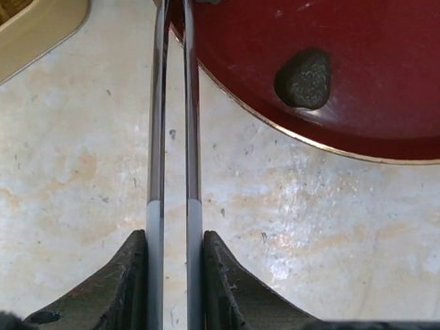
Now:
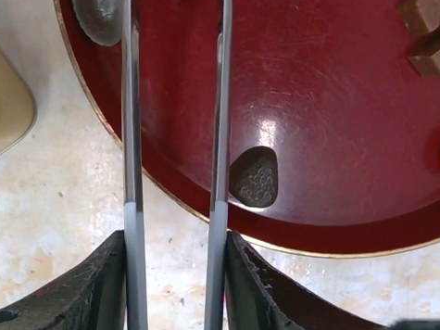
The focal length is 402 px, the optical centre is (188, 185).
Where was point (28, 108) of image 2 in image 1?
[82, 1]
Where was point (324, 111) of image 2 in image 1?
[383, 13]
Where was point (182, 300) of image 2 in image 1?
[223, 211]
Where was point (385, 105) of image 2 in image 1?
out of view
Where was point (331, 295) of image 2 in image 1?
[377, 216]
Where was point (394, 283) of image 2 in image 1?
out of view
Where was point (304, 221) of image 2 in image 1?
[354, 131]
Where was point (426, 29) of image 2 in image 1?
out of view
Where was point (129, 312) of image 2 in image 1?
on the gripper
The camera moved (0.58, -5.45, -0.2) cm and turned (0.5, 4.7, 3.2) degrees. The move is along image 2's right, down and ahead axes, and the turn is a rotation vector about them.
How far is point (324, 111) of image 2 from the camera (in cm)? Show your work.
Same point in image 1: (383, 13)
Lens distortion: small
Without the rotation = (383, 13) rotated by (-0.5, -4.7, -3.2) degrees = (334, 14)
Parallax in y = 14 − 111 = -97 px
Pixels from centre = 14 − 185 = -171 px
Depth = (focal length × move down − pixels from centre × move ahead) / parallax = (402 × (-5.45) − (-171) × (-0.2)) / (-97) = (-2190.9 − 34.2) / (-97) = -2225.1 / (-97) = 22.9 cm
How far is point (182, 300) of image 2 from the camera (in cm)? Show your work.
Same point in image 1: (223, 211)
Lens distortion: small
Without the rotation = (223, 211) rotated by (-0.5, -4.7, -3.2) degrees = (191, 213)
Parallax in y = 213 − 300 = -87 px
Pixels from centre = 213 − 185 = 28 px
Depth = (focal length × move down − pixels from centre × move ahead) / parallax = (402 × (-5.45) − 28 × (-0.2)) / (-87) = (-2190.9 − (-5.6)) / (-87) = -2185.3 / (-87) = 25.1 cm
